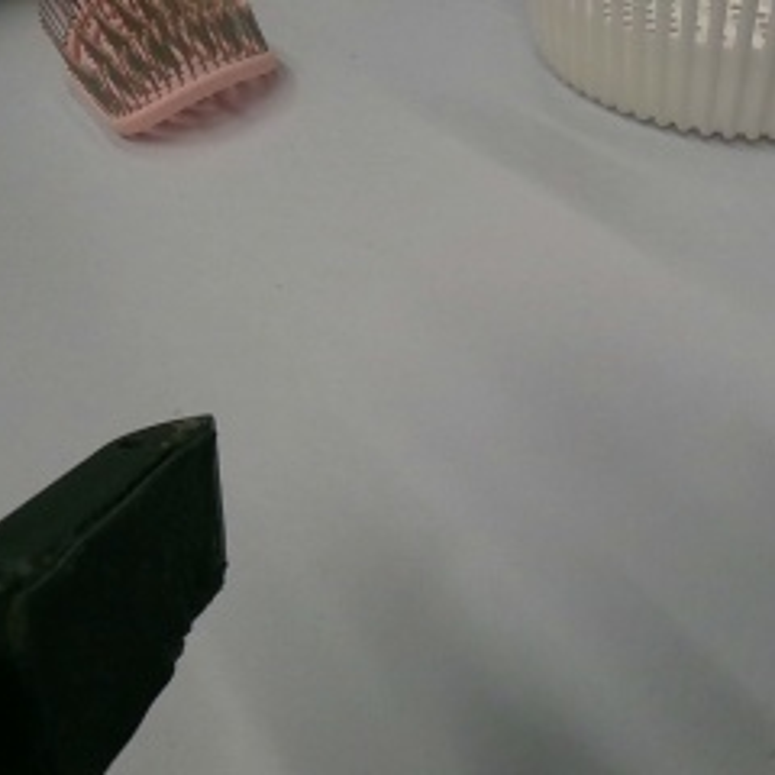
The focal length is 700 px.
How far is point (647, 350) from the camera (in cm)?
17.3
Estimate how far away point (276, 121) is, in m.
0.266
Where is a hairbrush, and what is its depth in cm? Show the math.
Position in the image: (153, 53)
Edges: (69, 67), (276, 67)
Apparent size = 276 − 69 = 207 px
Real size ≈ 8.2 cm
Depth = focal length × real size / apparent size = 700 × 8.2 / 207 = 27.7 cm
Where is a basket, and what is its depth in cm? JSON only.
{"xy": [734, 69], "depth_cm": 19.9}
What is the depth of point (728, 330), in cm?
17.4
